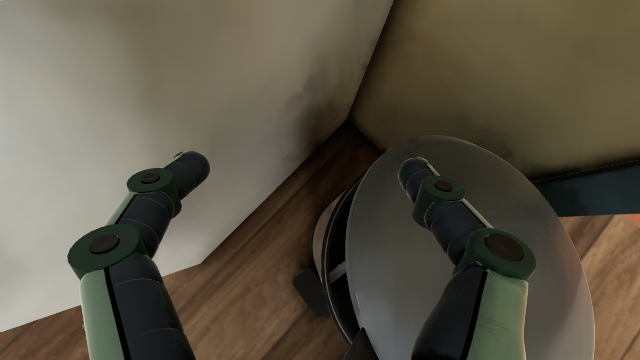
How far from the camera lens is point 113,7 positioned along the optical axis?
104 millimetres

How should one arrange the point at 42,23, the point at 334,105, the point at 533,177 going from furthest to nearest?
the point at 334,105 → the point at 533,177 → the point at 42,23

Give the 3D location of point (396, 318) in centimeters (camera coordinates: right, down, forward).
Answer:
(4.9, 8.8, 18.4)

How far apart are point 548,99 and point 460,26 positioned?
11.3cm

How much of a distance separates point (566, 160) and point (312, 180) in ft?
1.464

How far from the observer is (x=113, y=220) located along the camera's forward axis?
2.39 inches

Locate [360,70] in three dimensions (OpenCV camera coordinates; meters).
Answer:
(0.063, -0.169, 0.445)

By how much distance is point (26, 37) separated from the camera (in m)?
0.091

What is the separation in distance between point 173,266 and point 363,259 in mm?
373

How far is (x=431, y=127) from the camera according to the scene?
462 millimetres

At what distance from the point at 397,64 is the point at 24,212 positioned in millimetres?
411

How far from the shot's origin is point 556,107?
0.930 feet

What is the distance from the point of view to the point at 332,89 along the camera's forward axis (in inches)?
15.88

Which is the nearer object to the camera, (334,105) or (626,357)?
(334,105)

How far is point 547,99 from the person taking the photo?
28.4 centimetres

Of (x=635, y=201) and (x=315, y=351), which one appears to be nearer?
(x=635, y=201)

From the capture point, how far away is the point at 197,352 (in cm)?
58.5

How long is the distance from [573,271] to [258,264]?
1.713 ft

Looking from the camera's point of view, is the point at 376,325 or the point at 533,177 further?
the point at 533,177

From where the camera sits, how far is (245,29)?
168mm

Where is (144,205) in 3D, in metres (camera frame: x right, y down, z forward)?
(-0.040, 0.006, 0.065)

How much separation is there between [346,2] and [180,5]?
161 millimetres

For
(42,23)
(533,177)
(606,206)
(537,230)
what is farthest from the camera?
(533,177)
